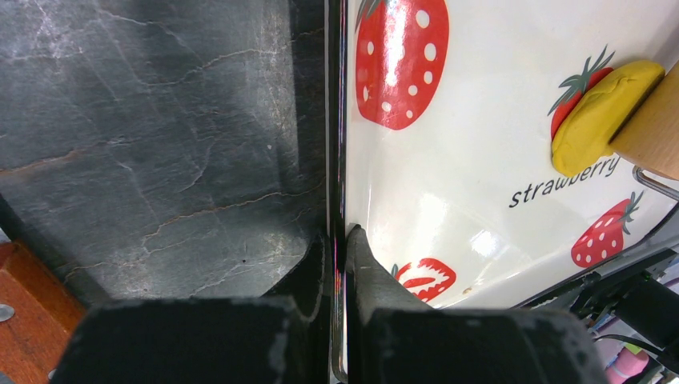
how far ahead of the gripper tips is the yellow dough located at 597,120 along its axis
0.067 m.
Is the arm lined up on the strawberry tray located at 449,192, give or take 0.03 m? Reply YES or NO.
NO.
Tell me the sideways offset of the yellow dough located at 597,120 relative to the end effector.
Right by 0.139 m.
How far off is the wooden roller located at 652,132 from the hand's fingertips?
0.178 m.
